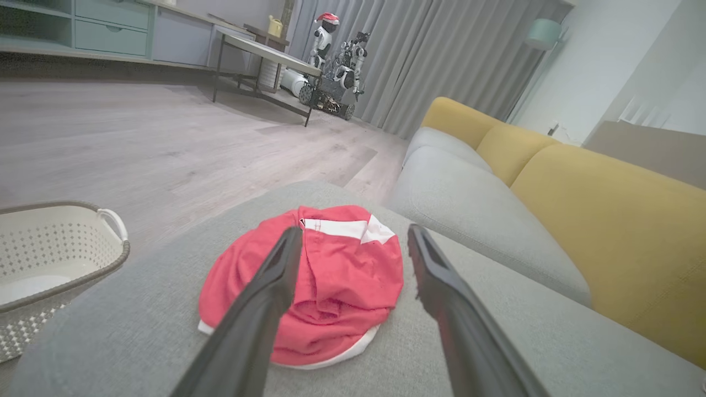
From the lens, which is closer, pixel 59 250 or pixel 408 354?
pixel 408 354

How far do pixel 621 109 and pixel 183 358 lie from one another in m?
2.261

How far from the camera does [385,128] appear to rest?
12.390 feet

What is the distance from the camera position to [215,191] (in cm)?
101.7

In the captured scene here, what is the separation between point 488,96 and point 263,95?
272.7 cm

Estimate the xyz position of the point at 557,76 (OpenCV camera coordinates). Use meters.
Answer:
(1.904, -1.251, 2.429)

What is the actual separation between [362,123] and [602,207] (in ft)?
9.823

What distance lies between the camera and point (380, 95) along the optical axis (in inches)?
143.45

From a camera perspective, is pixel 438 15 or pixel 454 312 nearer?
pixel 454 312

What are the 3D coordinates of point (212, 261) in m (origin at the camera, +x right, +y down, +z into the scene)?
(-0.145, 0.052, 0.277)

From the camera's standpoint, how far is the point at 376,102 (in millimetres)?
3684

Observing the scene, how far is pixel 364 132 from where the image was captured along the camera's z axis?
10.076 feet

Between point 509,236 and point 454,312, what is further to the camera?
point 509,236

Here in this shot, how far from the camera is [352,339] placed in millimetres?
232

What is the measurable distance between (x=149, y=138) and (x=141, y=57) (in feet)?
2.829

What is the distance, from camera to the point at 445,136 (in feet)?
7.882

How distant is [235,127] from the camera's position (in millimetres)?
1657
